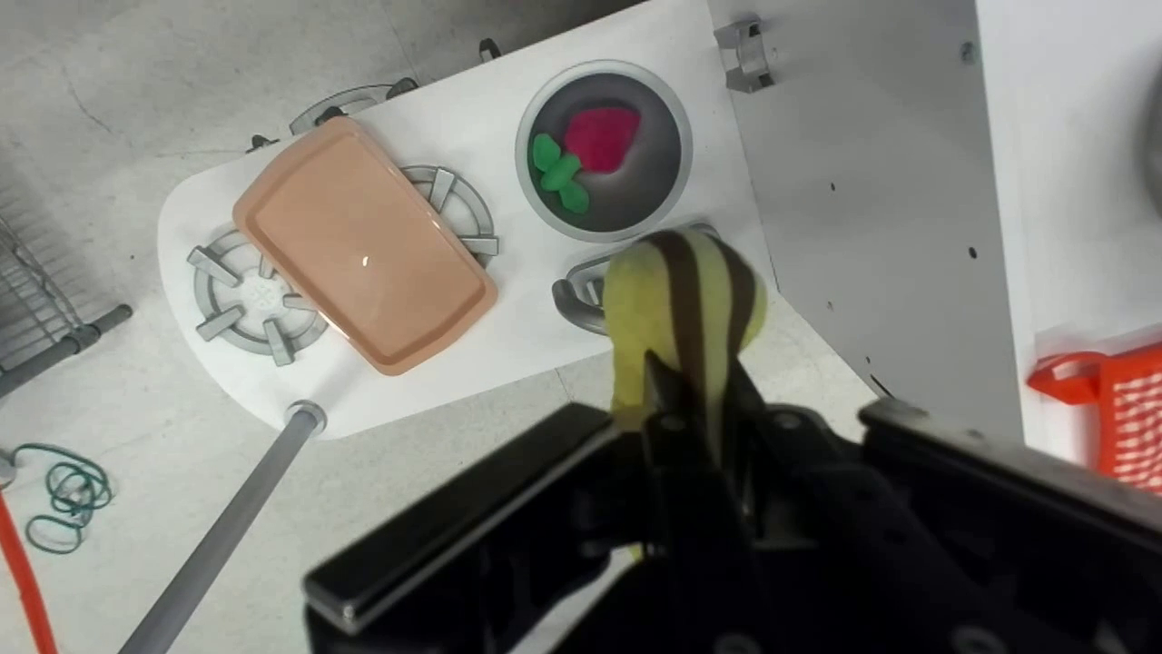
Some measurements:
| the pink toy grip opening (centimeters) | 6 |
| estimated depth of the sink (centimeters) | 64 |
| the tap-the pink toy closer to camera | tap |
